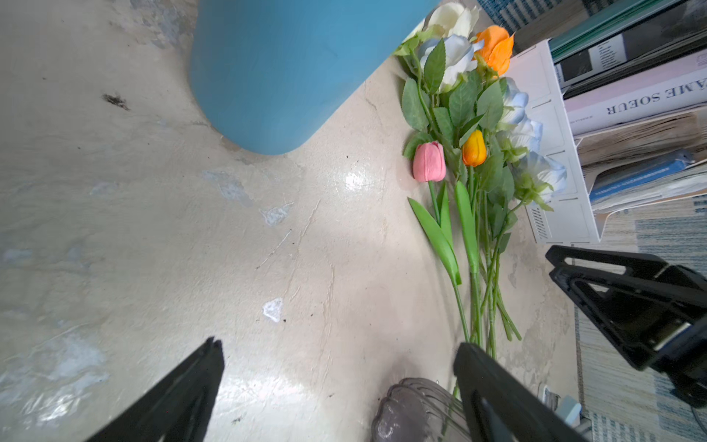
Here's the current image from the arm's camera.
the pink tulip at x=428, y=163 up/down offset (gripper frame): 0.5in up
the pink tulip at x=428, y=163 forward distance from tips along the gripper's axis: 8.1in
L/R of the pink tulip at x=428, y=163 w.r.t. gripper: right
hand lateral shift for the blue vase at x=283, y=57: 1.0in to the left
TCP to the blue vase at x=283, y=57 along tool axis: 2.4in
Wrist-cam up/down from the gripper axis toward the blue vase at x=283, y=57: up
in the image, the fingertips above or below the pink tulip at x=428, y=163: below
